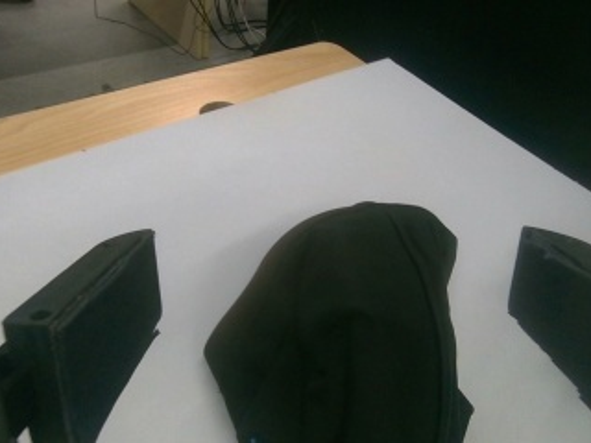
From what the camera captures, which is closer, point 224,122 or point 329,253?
point 329,253

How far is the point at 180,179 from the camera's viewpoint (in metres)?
0.318

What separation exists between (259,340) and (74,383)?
0.482 feet

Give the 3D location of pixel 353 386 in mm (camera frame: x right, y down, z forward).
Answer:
(22, 63, 152)

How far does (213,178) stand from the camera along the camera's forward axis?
0.327 meters

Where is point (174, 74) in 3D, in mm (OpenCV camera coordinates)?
(-452, -548, 1487)

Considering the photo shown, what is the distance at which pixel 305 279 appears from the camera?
190 mm

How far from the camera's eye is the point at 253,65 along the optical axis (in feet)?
1.616

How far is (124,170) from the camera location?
0.313 metres

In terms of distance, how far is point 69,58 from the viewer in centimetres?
143.1

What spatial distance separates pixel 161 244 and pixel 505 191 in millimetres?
323

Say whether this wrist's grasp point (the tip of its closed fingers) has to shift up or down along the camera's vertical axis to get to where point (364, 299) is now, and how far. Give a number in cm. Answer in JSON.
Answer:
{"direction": "down", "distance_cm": 2.3}

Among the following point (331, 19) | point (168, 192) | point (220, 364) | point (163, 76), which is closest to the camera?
point (220, 364)

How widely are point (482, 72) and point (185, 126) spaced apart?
0.541 metres

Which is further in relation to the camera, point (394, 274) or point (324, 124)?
point (324, 124)

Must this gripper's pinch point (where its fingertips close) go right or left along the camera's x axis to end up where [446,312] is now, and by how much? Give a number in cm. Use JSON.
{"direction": "right", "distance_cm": 6.0}

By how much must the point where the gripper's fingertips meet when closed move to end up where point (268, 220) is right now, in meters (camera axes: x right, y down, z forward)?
(-0.029, -0.008, 0.195)

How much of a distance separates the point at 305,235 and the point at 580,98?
0.506 metres

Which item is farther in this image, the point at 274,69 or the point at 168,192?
the point at 274,69

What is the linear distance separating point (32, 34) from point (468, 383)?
1834 millimetres

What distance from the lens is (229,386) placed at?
20.9cm

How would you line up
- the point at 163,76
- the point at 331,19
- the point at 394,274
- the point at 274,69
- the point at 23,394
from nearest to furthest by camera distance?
the point at 23,394 → the point at 394,274 → the point at 274,69 → the point at 331,19 → the point at 163,76

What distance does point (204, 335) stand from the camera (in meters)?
0.240

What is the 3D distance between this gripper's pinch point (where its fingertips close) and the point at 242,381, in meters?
0.121

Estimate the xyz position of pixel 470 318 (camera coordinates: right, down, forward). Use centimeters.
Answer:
(12.4, 6.9, 28.6)

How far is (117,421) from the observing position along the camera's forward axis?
0.202 m

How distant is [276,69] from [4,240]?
0.354 m
